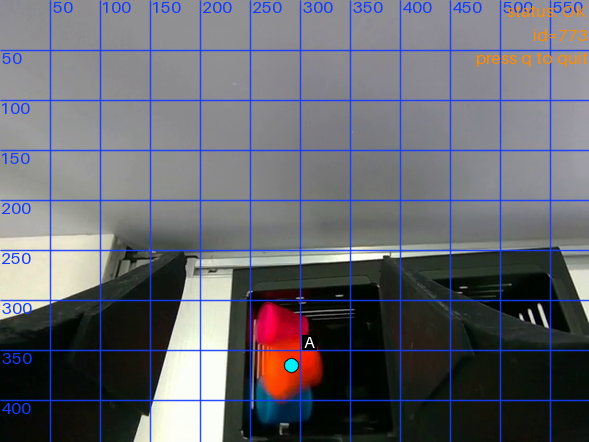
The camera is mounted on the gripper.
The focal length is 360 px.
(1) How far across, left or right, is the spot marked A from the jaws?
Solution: 0.4 cm to the right
